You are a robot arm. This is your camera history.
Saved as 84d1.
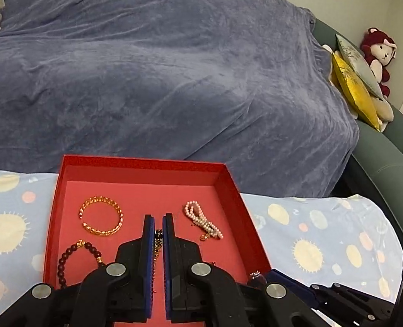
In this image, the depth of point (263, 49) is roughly 1.111m.
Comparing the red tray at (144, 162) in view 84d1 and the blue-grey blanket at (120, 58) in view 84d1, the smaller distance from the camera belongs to the red tray.
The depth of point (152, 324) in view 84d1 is 0.208m.
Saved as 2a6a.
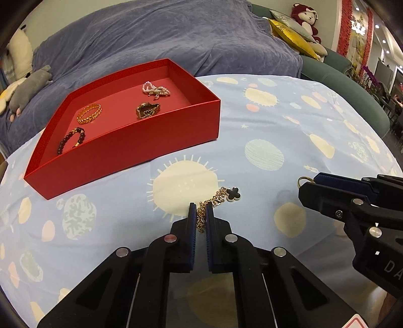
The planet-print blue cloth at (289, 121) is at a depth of 0.205m.
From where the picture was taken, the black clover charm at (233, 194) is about 0.136m away.
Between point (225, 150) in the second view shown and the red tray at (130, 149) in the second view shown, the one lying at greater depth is point (225, 150) in the second view shown.
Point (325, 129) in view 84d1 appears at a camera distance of 0.967m.
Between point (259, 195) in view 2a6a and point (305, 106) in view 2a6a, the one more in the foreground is point (259, 195) in view 2a6a.
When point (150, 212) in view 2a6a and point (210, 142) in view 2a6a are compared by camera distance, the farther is point (210, 142) in view 2a6a.
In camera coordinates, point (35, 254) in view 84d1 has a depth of 0.210m.
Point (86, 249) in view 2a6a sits 0.098m from the camera.
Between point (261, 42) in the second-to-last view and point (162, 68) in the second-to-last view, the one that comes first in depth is point (162, 68) in the second-to-last view.
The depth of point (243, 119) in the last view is 0.203m.
